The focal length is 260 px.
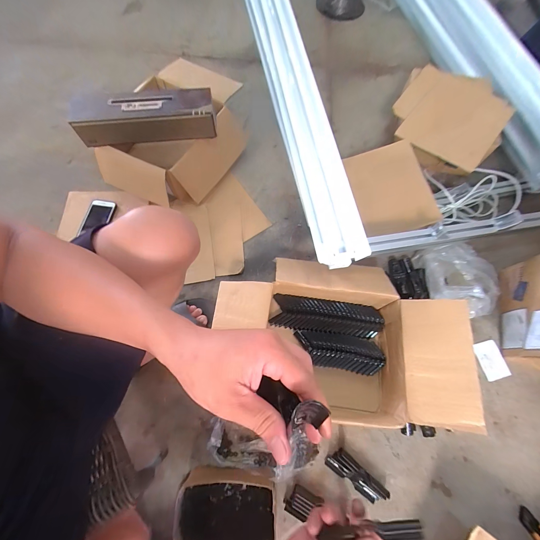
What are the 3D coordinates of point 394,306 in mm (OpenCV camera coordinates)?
(317, 93, 662)

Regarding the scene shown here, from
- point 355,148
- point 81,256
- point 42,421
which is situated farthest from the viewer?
point 355,148

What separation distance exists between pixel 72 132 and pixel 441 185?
4.971 feet

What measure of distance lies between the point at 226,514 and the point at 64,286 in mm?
606

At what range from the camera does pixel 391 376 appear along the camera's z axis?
67.6 cm

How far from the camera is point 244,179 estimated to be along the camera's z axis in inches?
36.59

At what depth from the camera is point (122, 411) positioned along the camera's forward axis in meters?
0.666

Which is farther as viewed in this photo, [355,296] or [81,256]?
[355,296]

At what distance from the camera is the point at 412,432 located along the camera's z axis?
646 mm

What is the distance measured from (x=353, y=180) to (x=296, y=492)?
0.875 metres

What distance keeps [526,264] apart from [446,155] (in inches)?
16.49

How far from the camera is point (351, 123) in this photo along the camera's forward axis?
41.54 inches

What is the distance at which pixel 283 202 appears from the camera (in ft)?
2.969

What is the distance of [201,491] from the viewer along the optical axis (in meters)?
0.587

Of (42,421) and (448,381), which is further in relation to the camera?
(448,381)

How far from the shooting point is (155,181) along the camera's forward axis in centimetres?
83.0

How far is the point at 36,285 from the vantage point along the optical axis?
27.9 cm

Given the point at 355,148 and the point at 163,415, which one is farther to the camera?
the point at 355,148

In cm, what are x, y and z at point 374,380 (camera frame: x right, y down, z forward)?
(27.7, 29.3, 69.1)

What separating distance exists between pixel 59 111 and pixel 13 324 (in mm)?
1222

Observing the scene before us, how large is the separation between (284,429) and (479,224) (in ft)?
2.700

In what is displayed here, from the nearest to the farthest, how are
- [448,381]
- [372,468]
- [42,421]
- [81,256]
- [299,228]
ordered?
[81,256] → [42,421] → [448,381] → [372,468] → [299,228]

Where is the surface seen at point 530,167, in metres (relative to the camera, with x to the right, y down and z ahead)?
(0.914, -0.357, 0.915)
